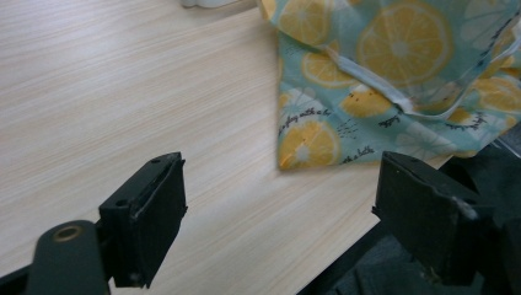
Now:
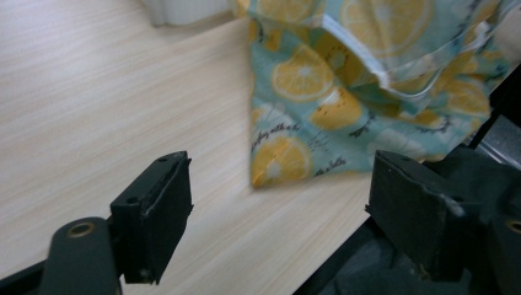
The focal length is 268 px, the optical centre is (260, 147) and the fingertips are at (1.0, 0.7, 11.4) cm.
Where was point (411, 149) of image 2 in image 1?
[441, 143]
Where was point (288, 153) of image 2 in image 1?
[317, 137]
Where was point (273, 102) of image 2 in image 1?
[302, 87]
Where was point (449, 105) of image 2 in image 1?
[481, 102]
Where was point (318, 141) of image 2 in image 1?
[348, 128]
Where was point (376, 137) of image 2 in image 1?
[407, 128]
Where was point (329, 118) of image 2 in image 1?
[360, 105]
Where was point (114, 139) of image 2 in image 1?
[144, 116]
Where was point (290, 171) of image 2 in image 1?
[318, 156]
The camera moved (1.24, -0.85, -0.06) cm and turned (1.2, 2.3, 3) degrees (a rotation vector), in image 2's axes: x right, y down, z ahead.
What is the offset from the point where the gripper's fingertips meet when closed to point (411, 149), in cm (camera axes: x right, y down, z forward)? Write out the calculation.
Match in image 1: (441, 143)
Lens distortion: small, but the parallax is too slight for a reliable depth
Estimated depth ≈ 21.0 cm
Right of the camera = (x - centre x) * depth / focal length = (411 - 260) * 21.0 / 268 = 11.8 cm
Down from the camera = (y - centre y) * depth / focal length = (149 - 147) * 21.0 / 268 = 0.2 cm
From the fingertips = (right, down, depth) - fingertips = (11.8, 0.2, 21.0) - (1.0, 0.7, 11.4) = (10.8, -0.5, 9.6) cm
Between the fingers? no
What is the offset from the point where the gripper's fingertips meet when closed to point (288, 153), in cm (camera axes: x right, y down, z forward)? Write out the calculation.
Match in image 1: (317, 137)
Lens distortion: small, but the parallax is too slight for a reliable depth
Estimated depth ≈ 19.3 cm
Right of the camera = (x - centre x) * depth / focal length = (288 - 260) * 19.3 / 268 = 2.0 cm
Down from the camera = (y - centre y) * depth / focal length = (153 - 147) * 19.3 / 268 = 0.4 cm
From the fingertips = (right, down, depth) - fingertips = (2.0, 0.4, 19.3) - (1.0, 0.7, 11.4) = (1.0, -0.3, 7.9) cm
Between the fingers? no
